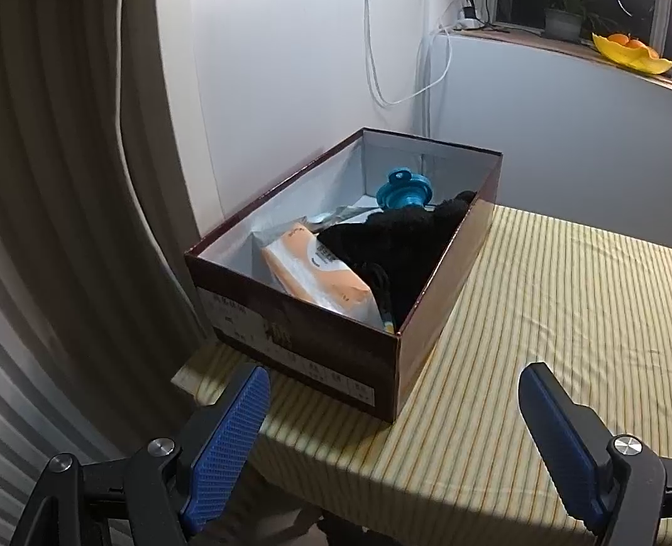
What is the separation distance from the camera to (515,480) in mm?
224

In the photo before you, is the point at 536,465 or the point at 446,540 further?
the point at 446,540

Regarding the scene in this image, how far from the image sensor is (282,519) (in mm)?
777

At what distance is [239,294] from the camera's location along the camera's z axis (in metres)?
0.279

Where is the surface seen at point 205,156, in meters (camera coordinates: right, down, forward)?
(-0.115, -0.099, 0.311)

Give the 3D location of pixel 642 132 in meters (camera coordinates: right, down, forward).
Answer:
(0.625, -0.298, 0.577)

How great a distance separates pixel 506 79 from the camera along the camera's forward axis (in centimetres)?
67.7

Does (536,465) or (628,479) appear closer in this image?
(628,479)

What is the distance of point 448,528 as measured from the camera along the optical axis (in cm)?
23.8

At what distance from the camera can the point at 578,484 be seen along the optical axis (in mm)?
61

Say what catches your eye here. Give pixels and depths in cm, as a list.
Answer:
- orange wipes pack [317,274]: 28.0 cm
- blue toy [403,194]: 39.5 cm
- yellow fruit bowl [632,51]: 50.8 cm
- yellow striped cloth [591,312]: 33.3 cm
- dark red box [308,343]: 26.7 cm

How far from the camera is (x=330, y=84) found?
18.08 inches

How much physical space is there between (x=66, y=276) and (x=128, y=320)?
107 millimetres

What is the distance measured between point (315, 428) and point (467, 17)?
1091 millimetres

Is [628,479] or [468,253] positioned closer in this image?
[628,479]

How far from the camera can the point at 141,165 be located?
0.915ft

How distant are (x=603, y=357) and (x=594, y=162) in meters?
0.589

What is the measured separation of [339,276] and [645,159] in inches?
30.33
